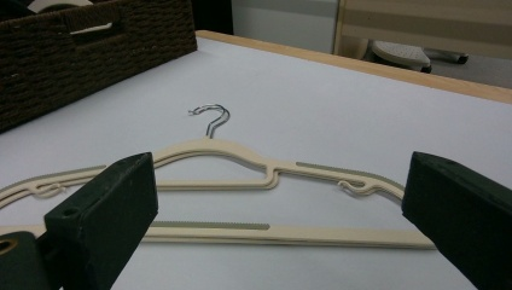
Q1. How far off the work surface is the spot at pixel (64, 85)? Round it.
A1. It's 3 cm up.

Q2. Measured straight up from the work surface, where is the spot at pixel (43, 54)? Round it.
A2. Its height is 8 cm.

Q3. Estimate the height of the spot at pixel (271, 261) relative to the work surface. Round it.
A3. It's 0 cm up.

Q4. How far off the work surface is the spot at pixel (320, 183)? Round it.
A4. Its height is 0 cm.

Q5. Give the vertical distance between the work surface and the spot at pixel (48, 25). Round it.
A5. It's 11 cm up.

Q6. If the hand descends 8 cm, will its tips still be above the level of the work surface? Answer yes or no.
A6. yes

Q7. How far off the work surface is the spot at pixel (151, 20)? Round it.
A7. Its height is 8 cm.

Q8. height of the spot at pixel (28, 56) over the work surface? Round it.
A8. It's 8 cm up.

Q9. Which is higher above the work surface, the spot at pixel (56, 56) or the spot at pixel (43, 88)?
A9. It's the spot at pixel (56, 56).

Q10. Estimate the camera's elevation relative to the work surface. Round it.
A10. It's 19 cm up.

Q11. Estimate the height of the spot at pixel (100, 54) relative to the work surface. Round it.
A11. Its height is 6 cm.

